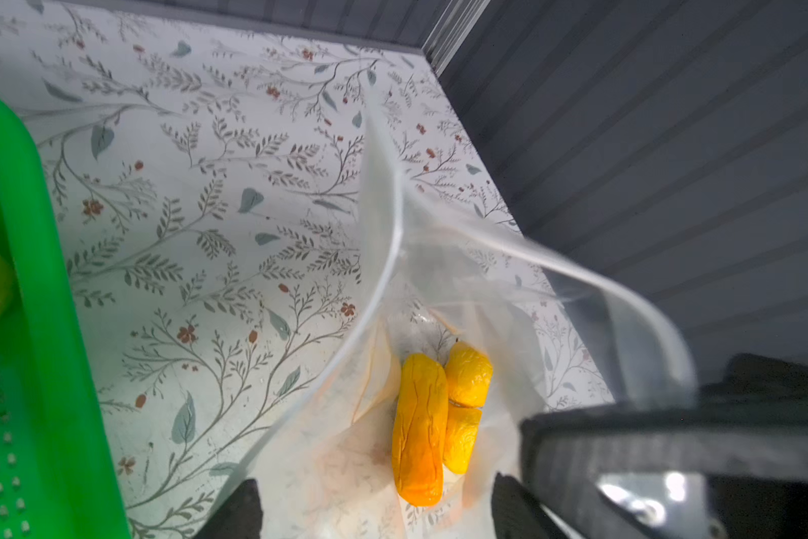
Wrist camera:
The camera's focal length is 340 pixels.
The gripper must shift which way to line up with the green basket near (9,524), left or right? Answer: Left
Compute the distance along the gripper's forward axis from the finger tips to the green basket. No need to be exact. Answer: 55 mm
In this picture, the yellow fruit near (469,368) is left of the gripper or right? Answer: Right
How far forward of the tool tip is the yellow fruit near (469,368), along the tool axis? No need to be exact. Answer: 198 mm
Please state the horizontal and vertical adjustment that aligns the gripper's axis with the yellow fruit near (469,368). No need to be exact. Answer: 90 mm to the right / 108 mm down
